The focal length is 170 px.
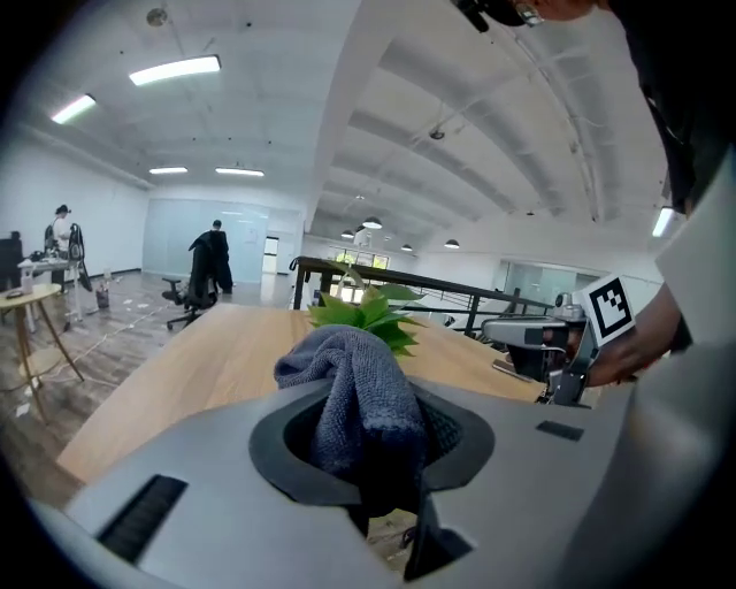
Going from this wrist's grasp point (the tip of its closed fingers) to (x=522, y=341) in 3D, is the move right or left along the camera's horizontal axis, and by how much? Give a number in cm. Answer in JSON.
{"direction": "right", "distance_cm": 16.7}

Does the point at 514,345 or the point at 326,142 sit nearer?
the point at 514,345

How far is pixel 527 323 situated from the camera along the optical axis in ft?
0.502

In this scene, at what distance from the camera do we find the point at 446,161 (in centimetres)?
298.5

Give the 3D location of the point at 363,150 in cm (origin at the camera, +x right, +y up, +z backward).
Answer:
(-6.8, 312.8, -313.3)

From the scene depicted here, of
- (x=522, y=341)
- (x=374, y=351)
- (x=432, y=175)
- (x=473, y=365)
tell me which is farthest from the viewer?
(x=432, y=175)

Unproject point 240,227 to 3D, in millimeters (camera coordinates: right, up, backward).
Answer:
(-3381, 1796, -3890)

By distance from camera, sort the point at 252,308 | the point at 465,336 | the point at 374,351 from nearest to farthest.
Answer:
the point at 374,351, the point at 252,308, the point at 465,336

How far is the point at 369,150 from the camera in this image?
122.41 inches

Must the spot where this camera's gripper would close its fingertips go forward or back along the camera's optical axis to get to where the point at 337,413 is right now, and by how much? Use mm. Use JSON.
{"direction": "back", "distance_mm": 39}

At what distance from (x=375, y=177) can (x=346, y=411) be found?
16.339 ft

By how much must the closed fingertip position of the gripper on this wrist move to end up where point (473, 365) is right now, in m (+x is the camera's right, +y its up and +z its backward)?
(0.372, -0.202, -0.430)

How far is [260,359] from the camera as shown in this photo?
38.2cm

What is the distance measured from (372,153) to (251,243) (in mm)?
3805

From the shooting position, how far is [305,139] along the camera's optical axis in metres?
2.806

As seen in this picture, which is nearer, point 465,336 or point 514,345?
point 514,345

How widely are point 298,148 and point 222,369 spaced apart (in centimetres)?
455.9

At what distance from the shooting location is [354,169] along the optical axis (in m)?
3.691

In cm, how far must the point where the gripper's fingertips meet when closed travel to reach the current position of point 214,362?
42.7

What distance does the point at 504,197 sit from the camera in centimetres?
359.6

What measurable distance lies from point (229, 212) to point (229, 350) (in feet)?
16.962

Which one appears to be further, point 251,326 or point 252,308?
point 252,308

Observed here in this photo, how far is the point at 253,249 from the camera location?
13.746 ft

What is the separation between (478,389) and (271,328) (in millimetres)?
689

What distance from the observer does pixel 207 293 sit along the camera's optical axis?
56.68 inches

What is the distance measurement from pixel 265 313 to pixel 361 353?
0.749m

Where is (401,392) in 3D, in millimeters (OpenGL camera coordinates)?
(17, -49, -78)
